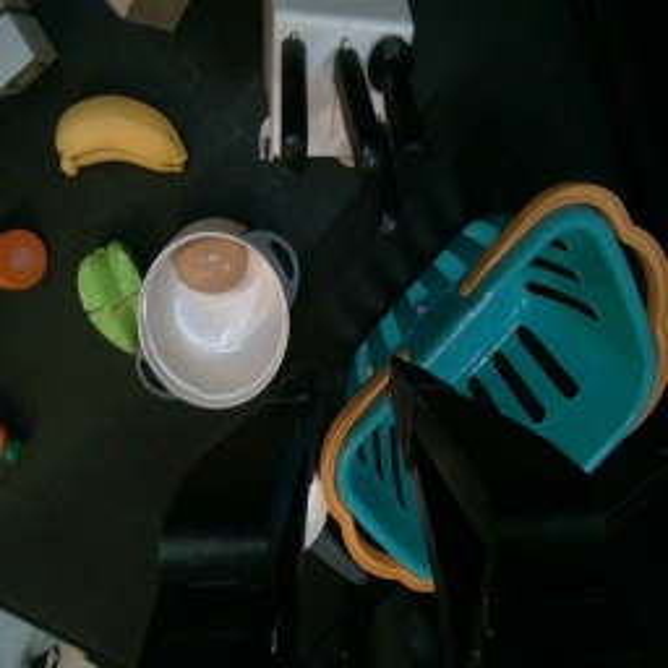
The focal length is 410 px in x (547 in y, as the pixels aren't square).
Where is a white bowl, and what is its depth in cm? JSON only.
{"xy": [217, 322], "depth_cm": 37.9}
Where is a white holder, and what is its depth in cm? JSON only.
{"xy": [319, 61], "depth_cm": 20.2}
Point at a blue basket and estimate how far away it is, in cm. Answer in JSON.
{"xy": [536, 353], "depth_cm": 39.9}
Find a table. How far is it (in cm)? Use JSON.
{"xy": [79, 447], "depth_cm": 40.2}
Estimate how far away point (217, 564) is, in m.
0.071
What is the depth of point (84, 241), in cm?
33.6
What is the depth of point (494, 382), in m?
0.430
